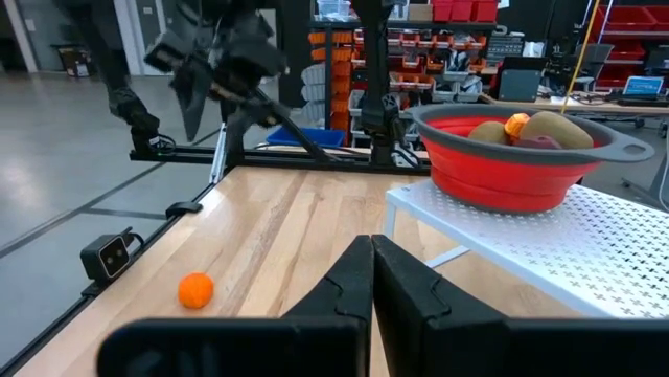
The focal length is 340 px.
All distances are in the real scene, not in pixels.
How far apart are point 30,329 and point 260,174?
4.430 feet

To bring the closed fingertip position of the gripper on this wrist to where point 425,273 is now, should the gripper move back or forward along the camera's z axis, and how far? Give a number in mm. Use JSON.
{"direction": "back", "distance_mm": 34}

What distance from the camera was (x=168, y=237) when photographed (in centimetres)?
54.3

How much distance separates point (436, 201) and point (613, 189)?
330.9cm

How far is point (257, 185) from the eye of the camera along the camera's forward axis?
73.1 cm

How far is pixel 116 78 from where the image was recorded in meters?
0.748

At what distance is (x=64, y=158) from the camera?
10.162 ft

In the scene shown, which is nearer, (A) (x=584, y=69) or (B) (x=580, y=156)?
(B) (x=580, y=156)

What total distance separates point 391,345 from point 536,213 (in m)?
0.317

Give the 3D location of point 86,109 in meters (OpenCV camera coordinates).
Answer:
(-3.476, -1.116, 4.637)

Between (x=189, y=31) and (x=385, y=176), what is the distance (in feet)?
1.676

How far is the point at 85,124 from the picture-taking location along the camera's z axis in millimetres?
4113

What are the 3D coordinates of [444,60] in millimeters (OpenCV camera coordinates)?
(709, -843, 2186)

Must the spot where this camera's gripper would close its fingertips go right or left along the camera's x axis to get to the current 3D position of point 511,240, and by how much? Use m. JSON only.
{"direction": "right", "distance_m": 0.147}

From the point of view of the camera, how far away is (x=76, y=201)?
2368 millimetres

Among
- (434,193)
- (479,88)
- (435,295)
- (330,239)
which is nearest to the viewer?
(435,295)

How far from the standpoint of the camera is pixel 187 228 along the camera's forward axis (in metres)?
0.567

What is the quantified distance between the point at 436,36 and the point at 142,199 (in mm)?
2307

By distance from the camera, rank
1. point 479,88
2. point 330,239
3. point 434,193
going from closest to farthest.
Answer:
point 434,193 → point 330,239 → point 479,88

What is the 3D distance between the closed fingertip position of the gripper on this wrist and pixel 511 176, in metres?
0.242

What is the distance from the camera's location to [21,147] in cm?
332.2

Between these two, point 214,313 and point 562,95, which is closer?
point 214,313

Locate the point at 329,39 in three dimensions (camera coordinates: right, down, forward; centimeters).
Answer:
(-4.7, -114.4, 255.8)

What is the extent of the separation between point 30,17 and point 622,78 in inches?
327.65

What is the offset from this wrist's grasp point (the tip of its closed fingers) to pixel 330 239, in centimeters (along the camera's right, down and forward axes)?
(-1.9, 6.1, 43.6)

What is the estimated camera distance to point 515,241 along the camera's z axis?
11.74 inches
